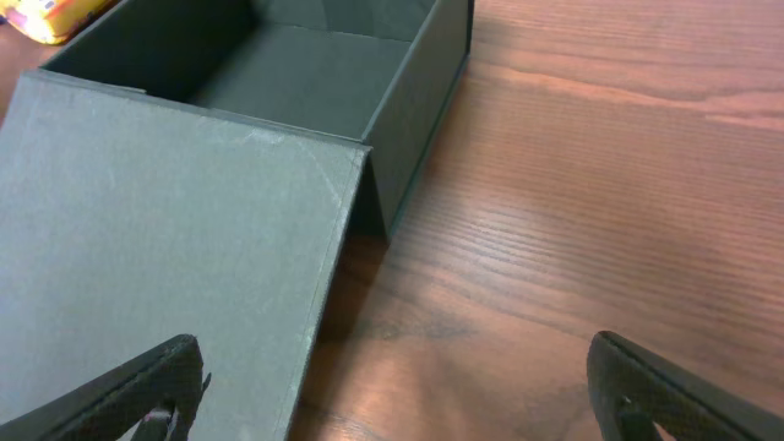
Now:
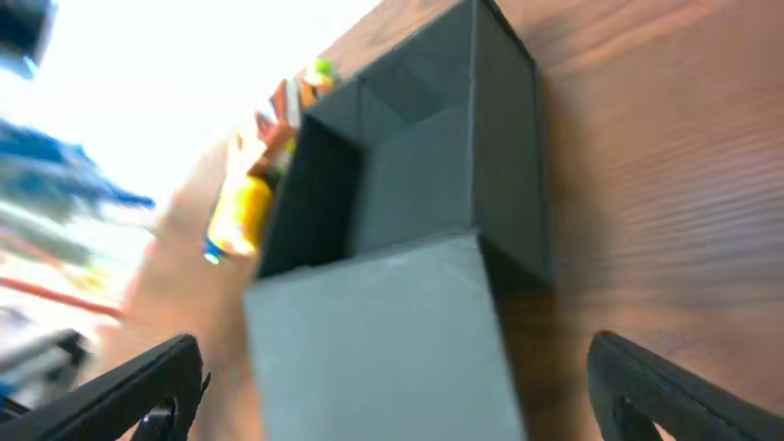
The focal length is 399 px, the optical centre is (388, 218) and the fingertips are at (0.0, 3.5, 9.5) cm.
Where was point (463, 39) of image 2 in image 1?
out of view
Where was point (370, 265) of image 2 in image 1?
[228, 125]
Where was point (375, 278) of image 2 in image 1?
[228, 141]
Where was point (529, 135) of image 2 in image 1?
[436, 105]
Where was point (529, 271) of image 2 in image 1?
[383, 218]
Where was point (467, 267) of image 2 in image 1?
[341, 179]
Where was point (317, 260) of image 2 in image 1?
[157, 92]
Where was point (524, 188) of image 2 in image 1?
[412, 145]
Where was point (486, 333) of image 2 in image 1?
[326, 250]
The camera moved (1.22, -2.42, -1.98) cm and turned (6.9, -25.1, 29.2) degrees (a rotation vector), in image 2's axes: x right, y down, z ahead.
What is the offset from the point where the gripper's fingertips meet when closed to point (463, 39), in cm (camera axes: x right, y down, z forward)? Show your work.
Same point in image 1: out of view, so can't triangulate
Depth: about 28.9 cm
Right of the camera = (x - centre x) * depth / focal length = (463 - 388) * 28.9 / 399 = 5.4 cm
Down from the camera = (y - centre y) * depth / focal length = (39 - 218) * 28.9 / 399 = -13.0 cm
From the fingertips = (right, down, depth) - fingertips = (5.4, -13.0, 28.9) - (0.0, 3.5, 9.5) = (5.4, -16.5, 19.4) cm
Between the fingers? no
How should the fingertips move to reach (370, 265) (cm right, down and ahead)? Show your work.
Same point in image 1: (228, 125)
Lens distortion: small
Corrected for the turn = (228, 125) rotated by (-6.9, 25.1, -29.2) degrees = (394, 218)
Disparity in y = 218 - 265 = -47 px
Pixels from centre = 218 - 218 = 0 px
Depth = (focal length * move down - pixels from centre * move ahead) / disparity = (399 * (-2.42) - 0 * (-1.98)) / (-47) = (-965.58 - 0) / (-47) = -965.58 / (-47) = 20.5 cm
Right of the camera = (x - centre x) * depth / focal length = (370 - 388) * 20.5 / 399 = -0.9 cm
Down from the camera = (y - centre y) * depth / focal length = (265 - 218) * 20.5 / 399 = 2.4 cm
From the fingertips = (right, down, depth) - fingertips = (-0.9, 2.4, 20.5) - (0.0, 3.5, 9.5) = (-0.9, -1.1, 11.0) cm
Between the fingers? no
